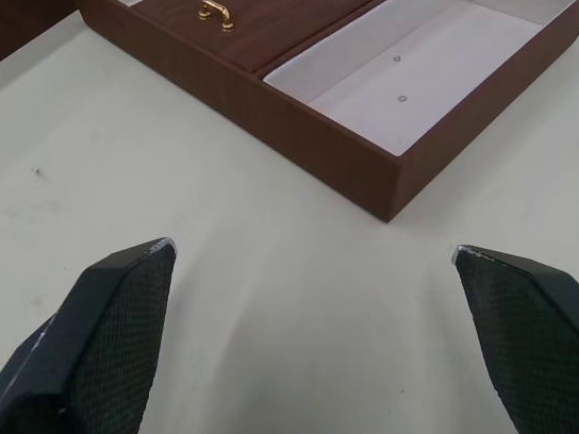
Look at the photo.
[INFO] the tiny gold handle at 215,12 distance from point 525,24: 164mm
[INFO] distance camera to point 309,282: 139mm
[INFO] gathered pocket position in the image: Gathered pocket not visible
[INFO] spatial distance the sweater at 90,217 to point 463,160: Not in frame
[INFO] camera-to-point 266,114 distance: 158mm
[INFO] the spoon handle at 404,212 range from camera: Spoon handle not visible
